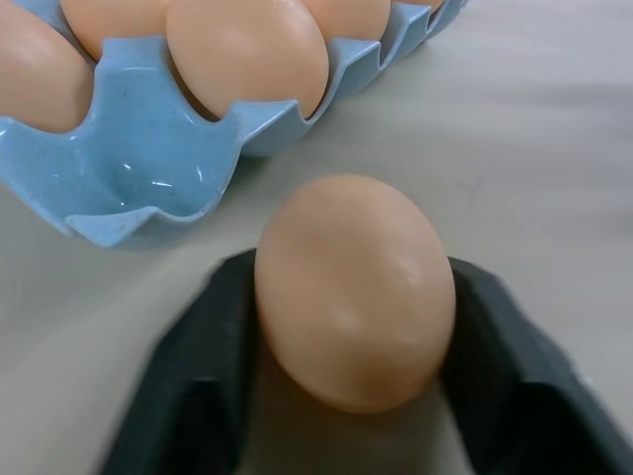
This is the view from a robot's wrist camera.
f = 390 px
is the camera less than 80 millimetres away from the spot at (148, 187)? nope
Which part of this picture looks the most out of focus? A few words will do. The dark gripper fingers
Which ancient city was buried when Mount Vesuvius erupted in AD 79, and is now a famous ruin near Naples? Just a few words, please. Pompeii
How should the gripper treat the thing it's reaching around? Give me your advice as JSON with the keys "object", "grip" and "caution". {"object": "egg", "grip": "light, even pressure from both sides", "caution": "the shell can crack, so move slowly and set it down softly"}
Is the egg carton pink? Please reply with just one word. No
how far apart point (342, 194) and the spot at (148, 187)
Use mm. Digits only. 55
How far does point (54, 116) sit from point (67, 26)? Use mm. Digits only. 38
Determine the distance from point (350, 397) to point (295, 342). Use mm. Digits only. 14
